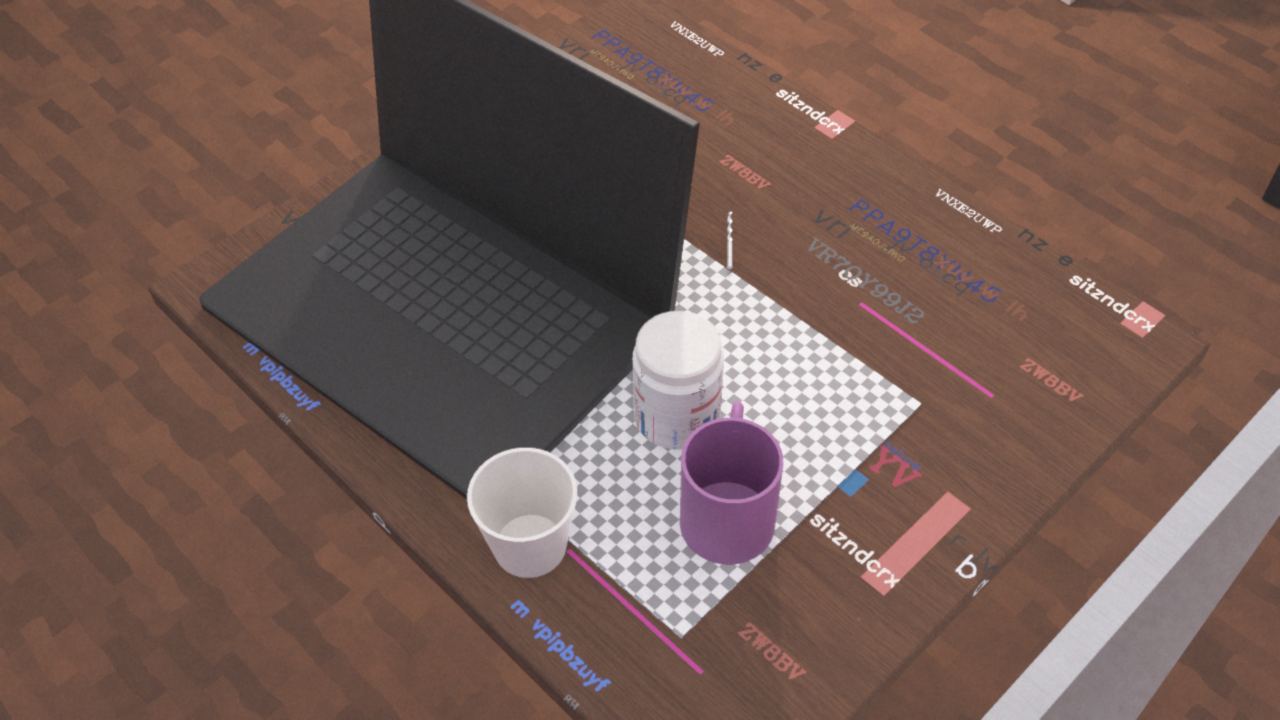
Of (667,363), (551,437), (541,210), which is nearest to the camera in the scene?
(667,363)

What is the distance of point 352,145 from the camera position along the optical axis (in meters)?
2.442

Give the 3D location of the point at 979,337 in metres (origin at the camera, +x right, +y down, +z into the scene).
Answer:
(0.300, -0.020, 1.201)

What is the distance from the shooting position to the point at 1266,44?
258.6 cm

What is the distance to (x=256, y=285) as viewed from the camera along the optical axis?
4.029ft

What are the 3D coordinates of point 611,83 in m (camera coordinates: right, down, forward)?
(-0.022, -0.218, 1.069)

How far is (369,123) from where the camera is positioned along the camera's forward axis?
247.7 centimetres

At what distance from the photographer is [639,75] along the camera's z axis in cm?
141.8

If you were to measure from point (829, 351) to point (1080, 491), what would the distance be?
0.947 meters

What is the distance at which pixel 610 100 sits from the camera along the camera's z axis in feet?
3.541

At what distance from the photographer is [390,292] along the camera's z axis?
122.0 cm

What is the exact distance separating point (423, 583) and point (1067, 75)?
1527 mm

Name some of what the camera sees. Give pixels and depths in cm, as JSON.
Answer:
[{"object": "laptop", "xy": [477, 244], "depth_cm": 125.5}, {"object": "jar", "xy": [676, 377], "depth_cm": 104.9}]

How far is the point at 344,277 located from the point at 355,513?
81.1 cm

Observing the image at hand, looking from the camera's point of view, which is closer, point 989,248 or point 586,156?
point 586,156

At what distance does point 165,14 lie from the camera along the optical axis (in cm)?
267.3

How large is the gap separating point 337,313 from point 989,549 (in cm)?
59.3

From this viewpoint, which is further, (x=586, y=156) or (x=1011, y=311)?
(x=1011, y=311)
